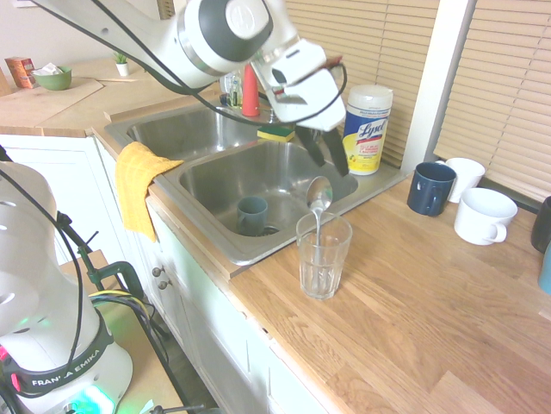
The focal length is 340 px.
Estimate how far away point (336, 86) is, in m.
0.45
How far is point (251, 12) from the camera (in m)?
0.40
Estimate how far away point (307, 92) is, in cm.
44.1
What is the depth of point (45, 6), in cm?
36.3
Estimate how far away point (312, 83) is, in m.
0.44
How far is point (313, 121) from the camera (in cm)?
48.9
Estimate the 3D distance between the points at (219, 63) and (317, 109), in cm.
13.8
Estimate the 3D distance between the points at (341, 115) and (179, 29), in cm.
23.0
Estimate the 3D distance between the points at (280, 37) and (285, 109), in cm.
13.1
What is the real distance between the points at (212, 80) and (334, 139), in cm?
19.6
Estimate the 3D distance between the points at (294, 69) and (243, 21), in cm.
8.5
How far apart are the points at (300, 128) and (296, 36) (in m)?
0.16
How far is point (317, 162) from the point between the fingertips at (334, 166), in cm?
4.3
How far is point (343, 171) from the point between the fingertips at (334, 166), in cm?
4.9
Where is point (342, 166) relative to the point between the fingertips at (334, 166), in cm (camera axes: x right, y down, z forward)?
0.3, 0.6, -5.1
